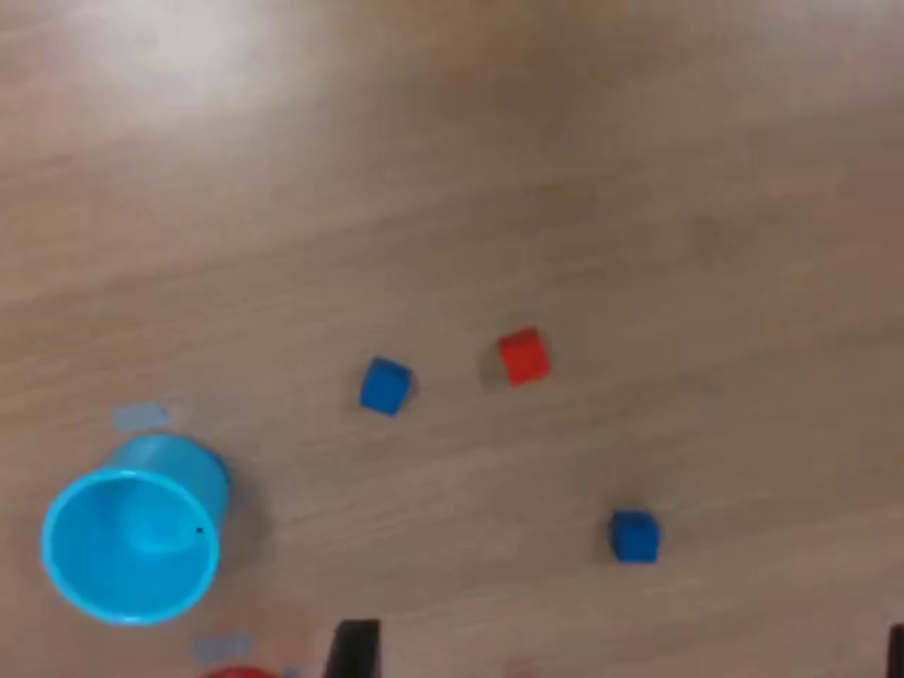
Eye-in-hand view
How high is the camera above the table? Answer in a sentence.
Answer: It's 529 mm up.
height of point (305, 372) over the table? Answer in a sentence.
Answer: Its height is 0 mm.
